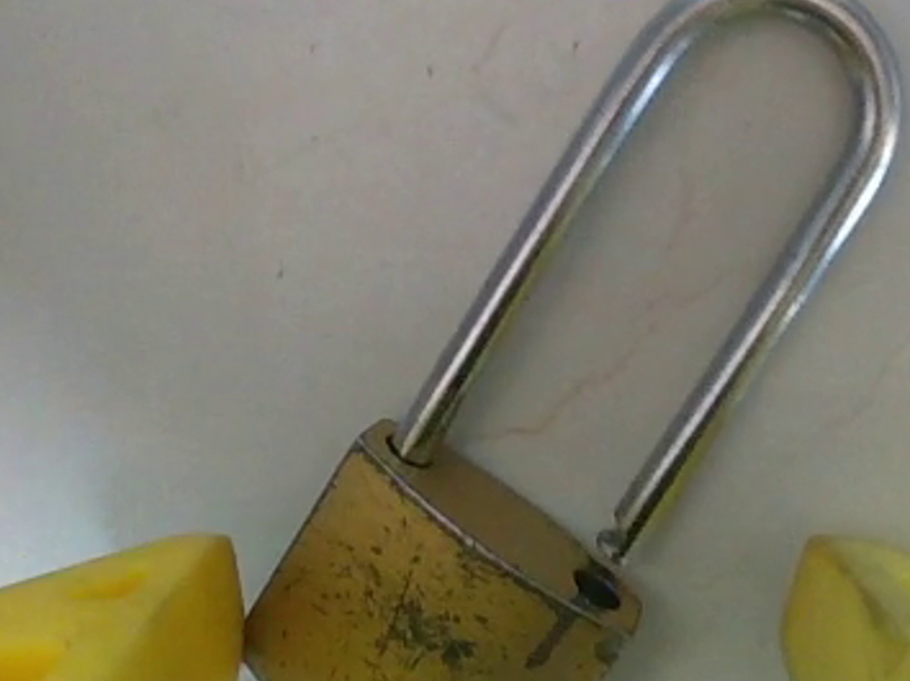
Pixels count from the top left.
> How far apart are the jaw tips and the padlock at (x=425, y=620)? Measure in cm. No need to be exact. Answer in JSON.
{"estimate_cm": 1}
